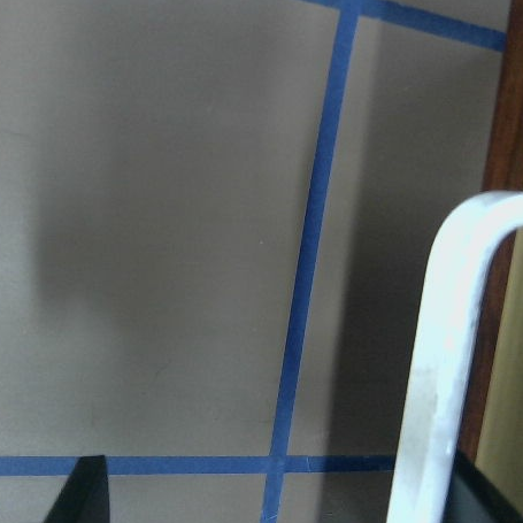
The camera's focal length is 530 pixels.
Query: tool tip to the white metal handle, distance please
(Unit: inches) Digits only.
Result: 3.4
